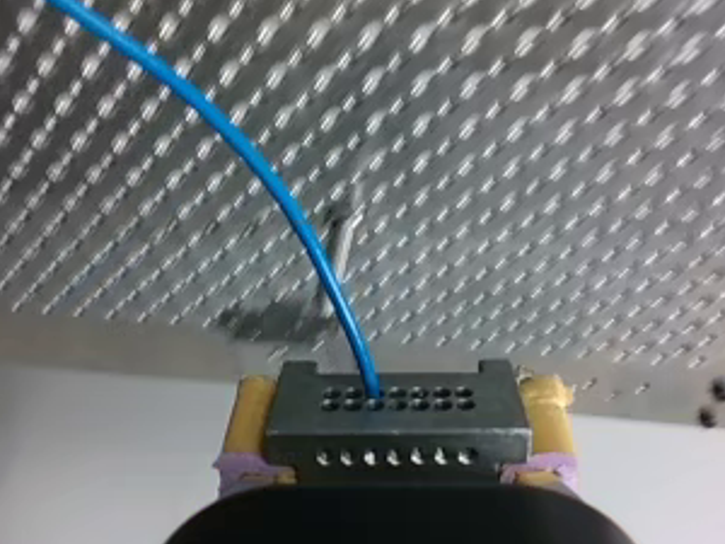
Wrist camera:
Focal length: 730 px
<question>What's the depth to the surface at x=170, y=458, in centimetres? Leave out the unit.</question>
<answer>58.9</answer>
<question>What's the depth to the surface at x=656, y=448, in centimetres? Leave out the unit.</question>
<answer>45.9</answer>
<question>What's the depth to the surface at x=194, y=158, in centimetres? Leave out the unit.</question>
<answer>34.4</answer>
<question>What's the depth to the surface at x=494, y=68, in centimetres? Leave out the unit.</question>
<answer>28.6</answer>
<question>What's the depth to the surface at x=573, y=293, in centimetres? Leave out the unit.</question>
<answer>36.9</answer>
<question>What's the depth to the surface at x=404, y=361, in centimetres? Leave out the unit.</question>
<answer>43.4</answer>
